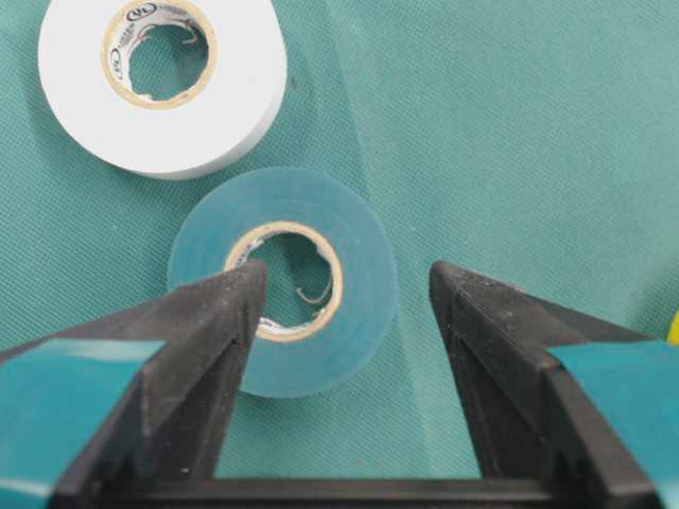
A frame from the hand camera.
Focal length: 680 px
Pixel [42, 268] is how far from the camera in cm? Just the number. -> 22.6
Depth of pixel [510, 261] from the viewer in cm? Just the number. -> 22.3
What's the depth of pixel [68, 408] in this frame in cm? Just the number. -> 7.4
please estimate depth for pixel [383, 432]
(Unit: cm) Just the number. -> 22.2
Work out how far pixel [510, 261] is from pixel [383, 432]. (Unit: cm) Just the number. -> 7.0
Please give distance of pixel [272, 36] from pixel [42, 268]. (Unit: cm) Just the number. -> 10.8
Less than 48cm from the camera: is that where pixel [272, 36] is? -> Yes.
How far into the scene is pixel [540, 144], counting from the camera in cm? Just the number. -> 22.4
